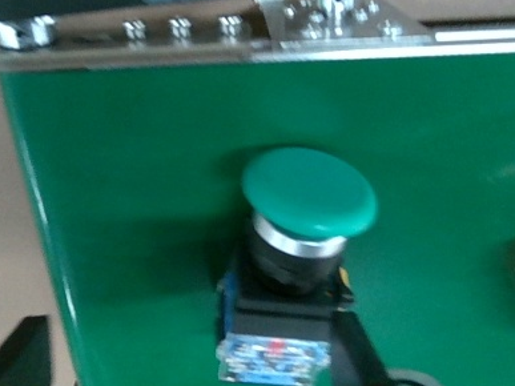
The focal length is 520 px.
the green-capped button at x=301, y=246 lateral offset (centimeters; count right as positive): 3.3
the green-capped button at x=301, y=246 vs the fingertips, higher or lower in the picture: higher
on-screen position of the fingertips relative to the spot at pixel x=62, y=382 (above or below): above
